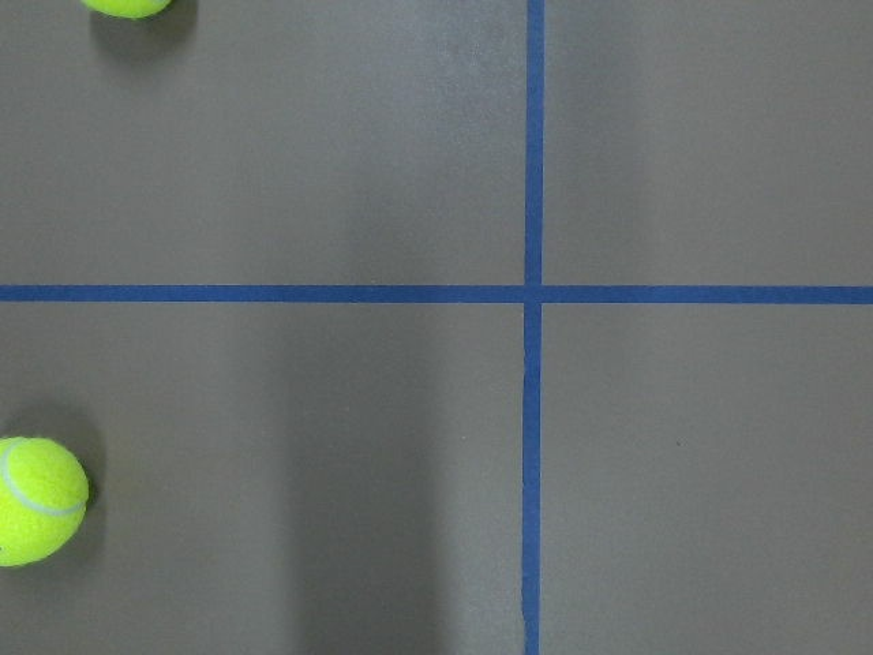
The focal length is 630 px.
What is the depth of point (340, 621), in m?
0.367
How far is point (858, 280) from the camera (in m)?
0.351
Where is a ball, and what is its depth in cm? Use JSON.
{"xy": [44, 483], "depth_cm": 33.0}
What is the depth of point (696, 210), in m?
0.359
